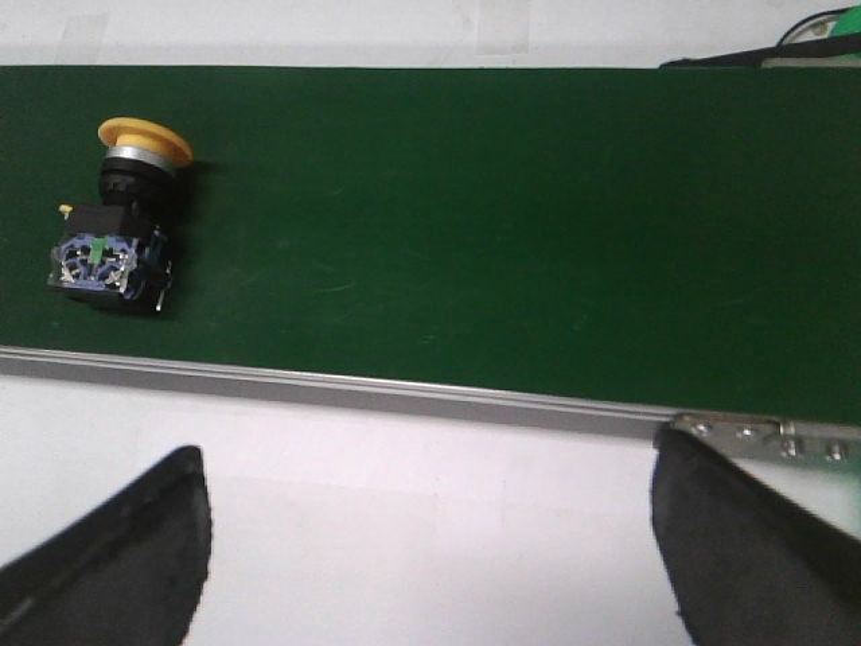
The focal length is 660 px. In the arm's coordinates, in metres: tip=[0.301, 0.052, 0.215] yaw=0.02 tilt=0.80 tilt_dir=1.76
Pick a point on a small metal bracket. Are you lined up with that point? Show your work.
Small metal bracket: at (740, 436)
Going straight down, the gripper lands at: (518, 559)
Error right in the picture ≈ 0.089 m
Error up in the picture ≈ 0.035 m
Picture right, in the arm's axes = (cos(yaw), sin(yaw)) = (cos(0.02), sin(0.02)) = (1.000, 0.020)
Picture up, in the arm's axes = (-sin(yaw), cos(yaw)) = (-0.020, 1.000)
Move = error right * picture right + error up * picture up = 0.089 * (1.000, 0.020) + 0.035 * (-0.020, 1.000) = (0.088, 0.037) m
Goal = tip + move = (0.301, 0.052) + (0.088, 0.037) = (0.389, 0.089) m
Length of the move = sqrt(0.088^2 + 0.037^2) = 0.095 m
Lined up (within 0.02 m)? 0.095 >= 0.02, so no
